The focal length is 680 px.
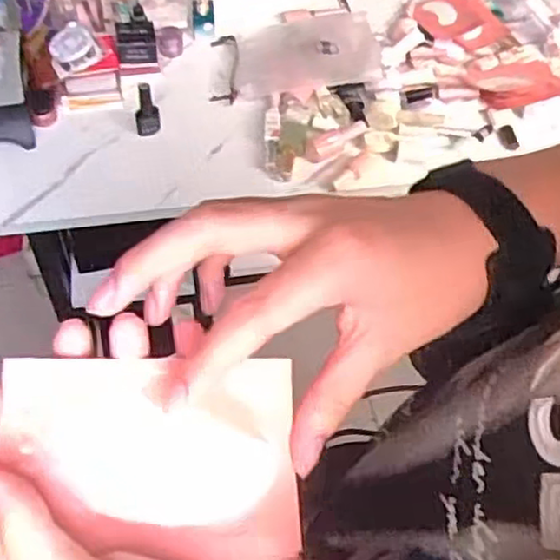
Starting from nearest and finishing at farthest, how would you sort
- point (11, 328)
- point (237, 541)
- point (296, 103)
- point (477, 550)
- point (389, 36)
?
point (237, 541), point (477, 550), point (296, 103), point (389, 36), point (11, 328)

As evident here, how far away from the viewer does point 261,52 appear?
890mm

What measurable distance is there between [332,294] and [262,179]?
57.5cm

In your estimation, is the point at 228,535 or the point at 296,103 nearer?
the point at 228,535

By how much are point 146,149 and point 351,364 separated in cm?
62.0

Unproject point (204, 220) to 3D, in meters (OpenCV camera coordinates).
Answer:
(-0.027, -0.021, 0.242)

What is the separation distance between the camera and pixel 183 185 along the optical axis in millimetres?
788

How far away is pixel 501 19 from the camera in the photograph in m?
0.979

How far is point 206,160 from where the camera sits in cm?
82.7

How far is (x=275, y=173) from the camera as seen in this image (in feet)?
2.656

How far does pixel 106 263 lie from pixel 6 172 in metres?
0.202

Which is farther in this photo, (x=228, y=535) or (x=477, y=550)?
(x=477, y=550)

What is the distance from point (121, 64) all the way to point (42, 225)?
247mm

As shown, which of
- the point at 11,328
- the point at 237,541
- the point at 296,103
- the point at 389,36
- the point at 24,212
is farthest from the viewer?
the point at 11,328

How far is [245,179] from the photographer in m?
0.805

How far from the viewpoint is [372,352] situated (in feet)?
0.876

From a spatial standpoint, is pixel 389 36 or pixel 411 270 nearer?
pixel 411 270

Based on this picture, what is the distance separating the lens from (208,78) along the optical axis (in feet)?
2.922

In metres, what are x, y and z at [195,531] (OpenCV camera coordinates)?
(-0.030, 0.088, 0.248)

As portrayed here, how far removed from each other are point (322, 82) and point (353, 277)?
666mm

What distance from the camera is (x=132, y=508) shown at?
0.247m

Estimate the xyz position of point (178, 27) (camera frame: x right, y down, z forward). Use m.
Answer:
(-0.144, -0.359, 0.944)

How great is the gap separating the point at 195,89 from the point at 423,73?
304 millimetres
